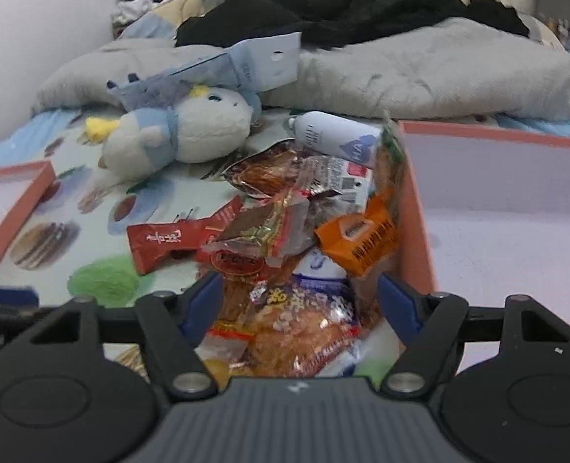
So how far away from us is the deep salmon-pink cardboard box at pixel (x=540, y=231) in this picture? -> 38 cm
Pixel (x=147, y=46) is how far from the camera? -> 91 cm
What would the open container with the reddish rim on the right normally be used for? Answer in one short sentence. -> It is normally used for holding or storing things.
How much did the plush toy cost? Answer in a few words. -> Can't tell from the photo.
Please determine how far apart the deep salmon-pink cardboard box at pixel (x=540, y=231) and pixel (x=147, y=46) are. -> 104 cm
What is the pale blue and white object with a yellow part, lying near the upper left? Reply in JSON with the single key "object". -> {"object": "plush toy"}
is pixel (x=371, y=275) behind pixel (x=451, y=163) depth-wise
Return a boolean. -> false
